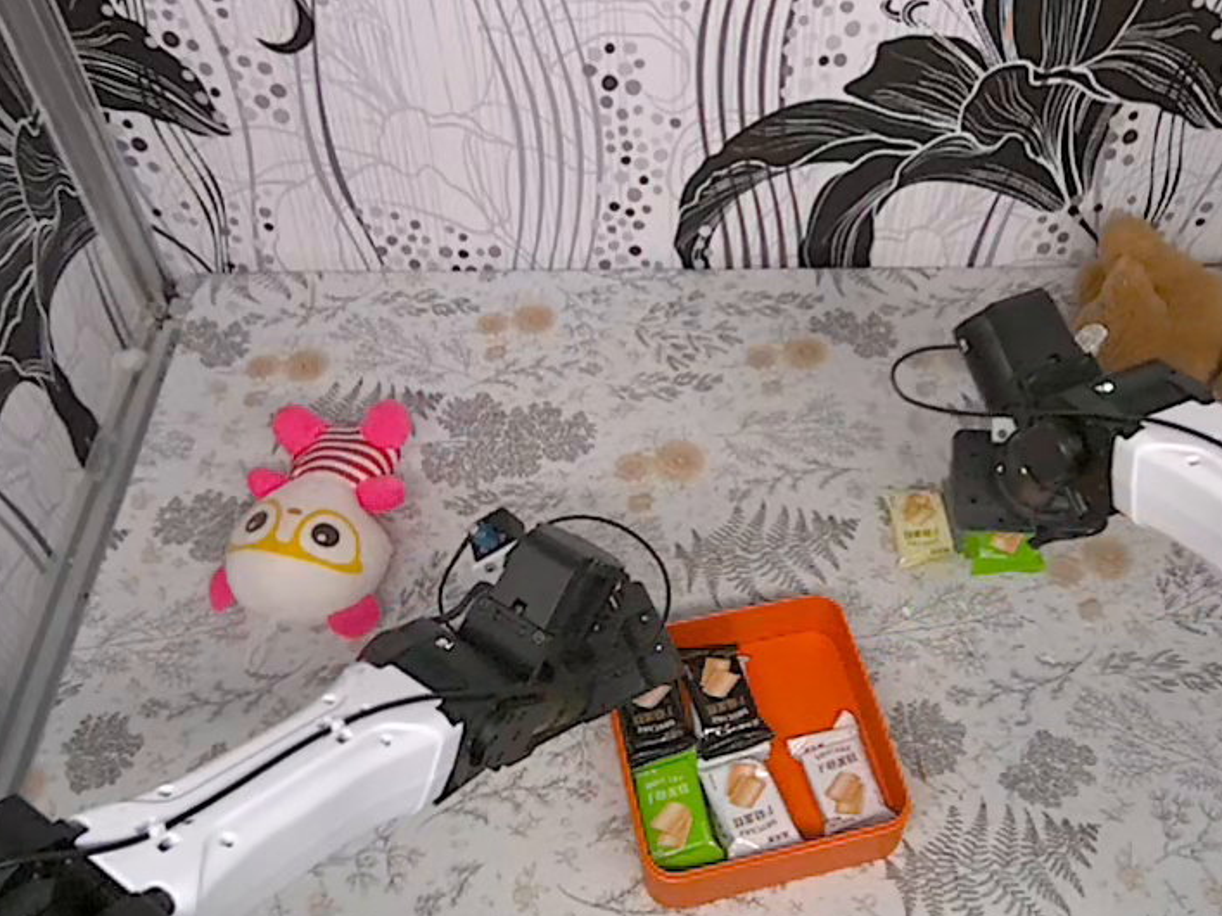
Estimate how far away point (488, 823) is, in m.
0.901
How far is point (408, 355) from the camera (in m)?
1.184
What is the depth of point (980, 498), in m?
0.849
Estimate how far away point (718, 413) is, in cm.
114.2
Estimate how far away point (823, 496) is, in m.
1.084
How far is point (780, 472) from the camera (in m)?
1.097
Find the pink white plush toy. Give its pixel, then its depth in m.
(305, 531), 0.964 m
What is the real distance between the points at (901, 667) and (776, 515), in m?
0.170
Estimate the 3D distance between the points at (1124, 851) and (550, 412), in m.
0.585
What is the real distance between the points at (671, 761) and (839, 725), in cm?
13.0
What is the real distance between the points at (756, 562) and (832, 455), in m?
0.130
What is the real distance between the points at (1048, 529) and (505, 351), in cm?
55.3
